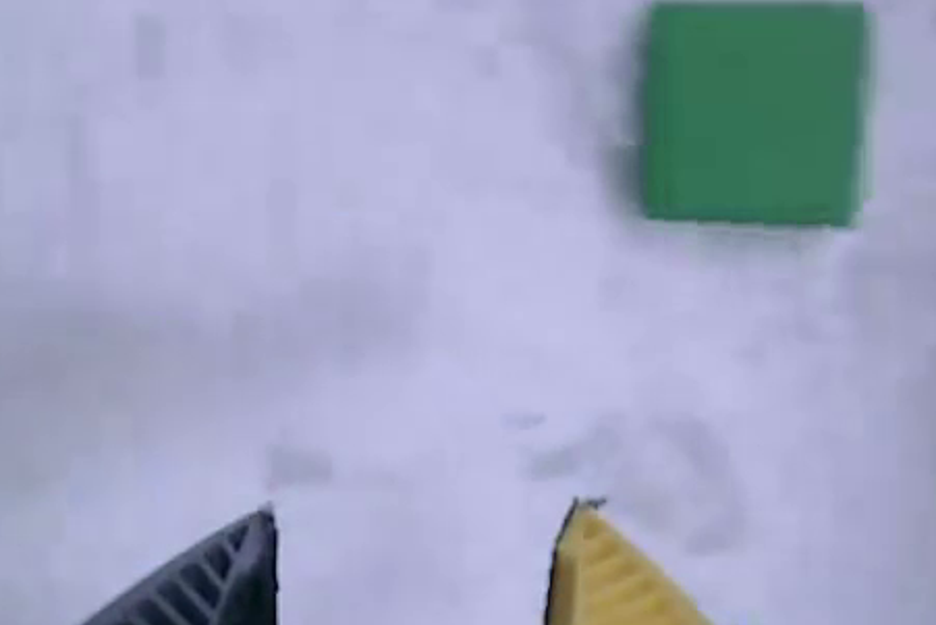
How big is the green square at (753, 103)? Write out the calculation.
True size ~ 3.6 cm
Edges: (753, 1), (753, 223)
Size in pixels = 223 - 1 = 222 px
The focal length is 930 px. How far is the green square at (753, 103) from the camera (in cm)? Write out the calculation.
Distance = focal length * true size / size in pixels = 930 * 3.6 / 222 = 15.1 cm
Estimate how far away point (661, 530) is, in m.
0.185
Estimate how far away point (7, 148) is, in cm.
18.6
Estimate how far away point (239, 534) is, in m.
0.122
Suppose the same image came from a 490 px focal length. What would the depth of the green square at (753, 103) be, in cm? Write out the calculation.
Distance = focal length * true size / size in pixels = 490 * 3.6 / 222 = 7.9 cm
